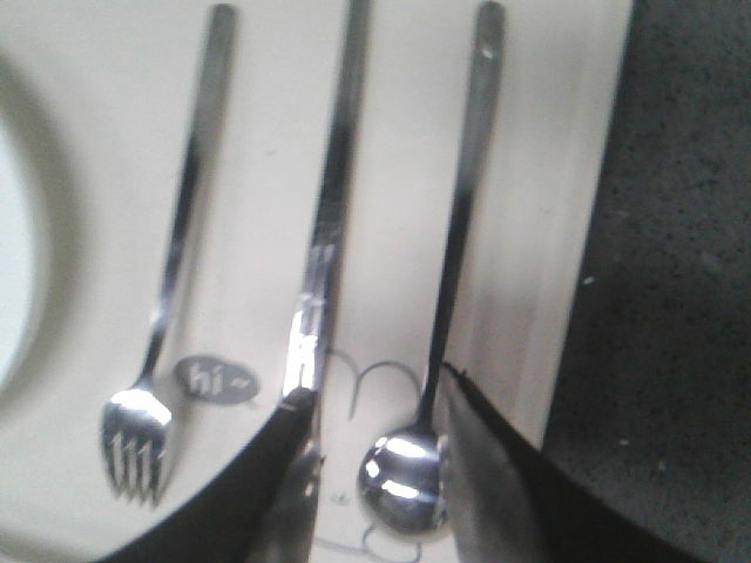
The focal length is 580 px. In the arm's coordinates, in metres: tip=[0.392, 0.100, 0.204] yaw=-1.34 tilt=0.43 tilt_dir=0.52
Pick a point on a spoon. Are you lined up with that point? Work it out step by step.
Spoon: at (397, 477)
Spot straight below the gripper: (414, 372)
Offset right in the picture ≈ -0.008 m
Offset up in the picture ≈ -0.037 m
Picture right, in the arm's axes = (cos(yaw), sin(yaw)) = (cos(-1.34), sin(-1.34)) = (0.229, -0.973)
Picture up, in the arm's axes = (-sin(yaw), cos(yaw)) = (0.973, 0.229)
Move = offset right × picture right + offset up × picture up = -0.008 × (0.229, -0.973) + (-0.037) × (0.973, 0.229) = (-0.038, -0.001) m
Target = tip + move = (0.392, 0.100) + (-0.038, -0.001) = (0.354, 0.099) m
Distance to move = √((-0.038)² + (-0.001)²) = 0.038 m
Lined up (within 0.02 m)? 0.038 ≥ 0.02, so no
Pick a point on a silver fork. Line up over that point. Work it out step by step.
Silver fork: at (136, 416)
Spot straight below the gripper: (414, 372)
Offset right in the picture ≈ -0.094 m
Offset up in the picture ≈ -0.014 m
Picture right, in the arm's axes = (cos(yaw), sin(yaw)) = (cos(-1.34), sin(-1.34)) = (0.229, -0.973)
Picture up, in the arm's axes = (-sin(yaw), cos(yaw)) = (0.973, 0.229)
Move = offset right × picture right + offset up × picture up = -0.094 × (0.229, -0.973) + (-0.014) × (0.973, 0.229) = (-0.035, 0.088) m
Target = tip + move = (0.392, 0.100) + (-0.035, 0.088) = (0.357, 0.188) m
Distance to move = √((-0.035)² + 0.088²) = 0.095 m
Lined up to begin with (within 0.02 m)? 0.095 ≥ 0.02, so no
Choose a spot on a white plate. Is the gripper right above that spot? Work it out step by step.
White plate: at (108, 67)
Spot straight below the gripper: (414, 372)
Offset right in the picture ≈ -0.106 m
Offset up in the picture ≈ 0.109 m
Picture right, in the arm's axes = (cos(yaw), sin(yaw)) = (cos(-1.34), sin(-1.34)) = (0.229, -0.973)
Picture up, in the arm's axes = (-sin(yaw), cos(yaw)) = (0.973, 0.229)
Move = offset right × picture right + offset up × picture up = -0.106 × (0.229, -0.973) + 0.109 × (0.973, 0.229) = (0.082, 0.128) m
Target = tip + move = (0.392, 0.100) + (0.082, 0.128) = (0.474, 0.228) m
Distance to move = √(0.082² + 0.128²) = 0.152 m
Lined up (within 0.02 m)? 0.152 ≥ 0.02, so no
